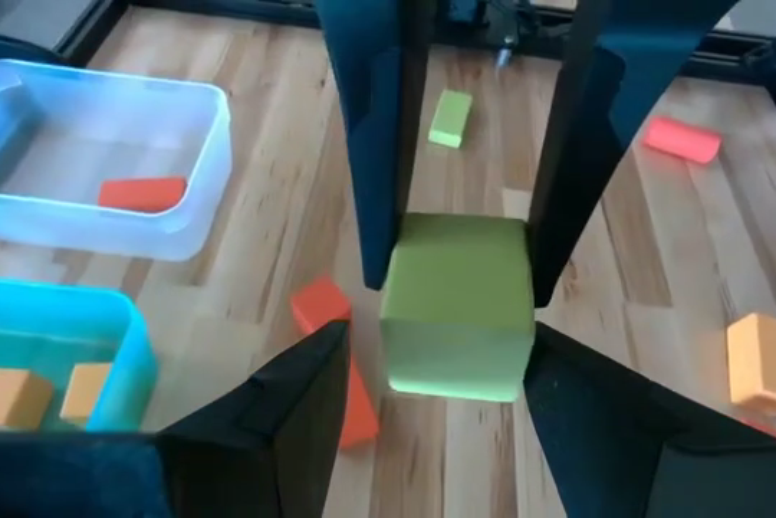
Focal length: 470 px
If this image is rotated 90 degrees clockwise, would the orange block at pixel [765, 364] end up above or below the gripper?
below
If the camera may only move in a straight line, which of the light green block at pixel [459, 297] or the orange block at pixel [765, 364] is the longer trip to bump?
the orange block
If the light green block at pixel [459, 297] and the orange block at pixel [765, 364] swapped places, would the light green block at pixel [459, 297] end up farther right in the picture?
yes
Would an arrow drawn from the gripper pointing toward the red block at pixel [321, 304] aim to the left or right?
left
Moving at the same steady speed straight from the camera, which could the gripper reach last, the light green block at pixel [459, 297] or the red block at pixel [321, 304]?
the red block
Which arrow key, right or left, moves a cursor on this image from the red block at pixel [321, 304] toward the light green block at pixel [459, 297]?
right
